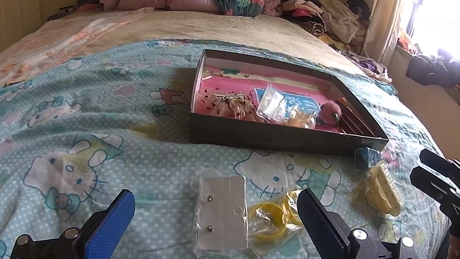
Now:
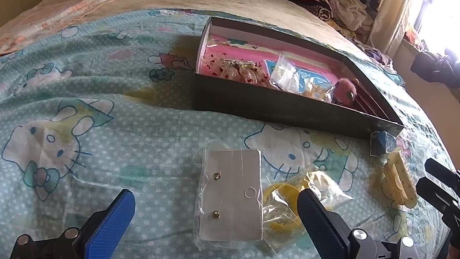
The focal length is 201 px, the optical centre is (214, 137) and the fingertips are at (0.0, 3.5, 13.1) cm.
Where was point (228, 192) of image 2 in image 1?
[219, 210]
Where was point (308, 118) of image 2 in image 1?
[292, 144]
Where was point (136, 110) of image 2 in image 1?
[142, 144]
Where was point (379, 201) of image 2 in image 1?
[363, 212]
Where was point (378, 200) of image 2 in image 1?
[362, 211]
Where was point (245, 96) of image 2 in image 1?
[234, 128]
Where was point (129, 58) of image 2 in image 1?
[132, 93]
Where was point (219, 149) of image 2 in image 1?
[212, 176]
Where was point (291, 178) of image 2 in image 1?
[274, 197]
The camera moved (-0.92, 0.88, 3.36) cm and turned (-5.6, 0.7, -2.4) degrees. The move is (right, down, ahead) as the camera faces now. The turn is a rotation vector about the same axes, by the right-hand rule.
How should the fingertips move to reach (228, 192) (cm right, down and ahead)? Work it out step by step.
In image 1: (219, 210)
Lens distortion: small
With the camera's turn undone = (219, 210) rotated by (5.6, -0.7, 2.4) degrees = (214, 189)
Parallax in x = 214 − 228 = -14 px
Pixels from centre = 214 − 214 = 0 px
Depth = (focal length × move right − pixels from centre × move ahead) / parallax = (201 × (-0.92) − 0 × 3.36) / (-14) = (-184.92 − 0) / (-14) = -184.92 / (-14) = 13.2 cm
Right of the camera = (x − centre x) × depth / focal length = (228 − 214) × 13.2 / 201 = 0.9 cm
Down from the camera = (y − centre y) × depth / focal length = (192 − 137) × 13.2 / 201 = 3.6 cm
From the fingertips = (right, down, depth) − fingertips = (0.9, 3.6, 13.2) − (0.0, 3.5, 13.1) = (0.9, 0.1, 0.1) cm
Would closing now pinch that exact spot? yes
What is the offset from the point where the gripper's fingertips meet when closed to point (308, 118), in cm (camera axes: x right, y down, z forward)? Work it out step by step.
In image 1: (292, 144)
Lens distortion: too large to triangulate
Estimated depth ≈ 19.3 cm
Right of the camera ≈ 9.8 cm
Down from the camera ≈ -1.9 cm
From the fingertips = (right, down, depth) − fingertips = (9.8, -1.9, 19.3) − (0.0, 3.5, 13.1) = (9.8, -5.4, 6.2) cm
Would closing now pinch that exact spot? no
